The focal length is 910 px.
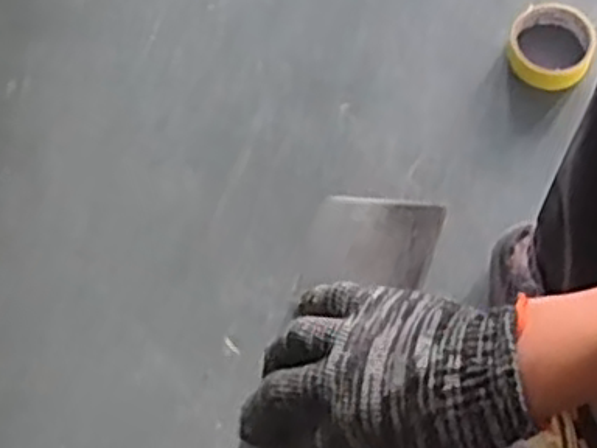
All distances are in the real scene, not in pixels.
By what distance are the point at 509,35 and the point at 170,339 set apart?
458 millimetres

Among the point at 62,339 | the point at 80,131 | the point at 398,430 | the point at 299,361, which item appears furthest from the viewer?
the point at 80,131

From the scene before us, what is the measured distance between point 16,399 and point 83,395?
55 millimetres

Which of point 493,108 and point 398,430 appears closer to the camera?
point 398,430

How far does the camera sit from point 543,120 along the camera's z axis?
0.925 metres

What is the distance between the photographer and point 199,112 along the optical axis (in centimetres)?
95.2

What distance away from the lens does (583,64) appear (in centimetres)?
90.1

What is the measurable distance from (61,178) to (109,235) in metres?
0.085

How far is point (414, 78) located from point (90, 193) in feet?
1.108

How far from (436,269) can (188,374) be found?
0.245 m

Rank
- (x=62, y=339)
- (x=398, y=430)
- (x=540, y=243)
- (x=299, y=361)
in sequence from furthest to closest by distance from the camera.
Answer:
1. (x=62, y=339)
2. (x=540, y=243)
3. (x=299, y=361)
4. (x=398, y=430)

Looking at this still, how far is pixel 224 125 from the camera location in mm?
939

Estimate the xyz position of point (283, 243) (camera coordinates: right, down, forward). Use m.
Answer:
(-0.012, 0.017, 0.857)

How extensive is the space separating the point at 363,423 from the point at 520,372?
0.078 meters

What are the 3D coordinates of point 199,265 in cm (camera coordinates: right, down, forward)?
(-8.9, 3.7, 86.8)

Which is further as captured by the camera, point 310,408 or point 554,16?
point 554,16

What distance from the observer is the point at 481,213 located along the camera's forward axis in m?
0.874

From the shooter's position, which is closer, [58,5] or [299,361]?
[299,361]

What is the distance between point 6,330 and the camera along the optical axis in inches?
33.58

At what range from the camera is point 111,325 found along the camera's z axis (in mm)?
864

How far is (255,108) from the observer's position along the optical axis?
0.937 m

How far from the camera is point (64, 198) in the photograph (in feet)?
2.964

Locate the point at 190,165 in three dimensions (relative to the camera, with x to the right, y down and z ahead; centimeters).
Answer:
(-10.4, -5.8, 92.5)
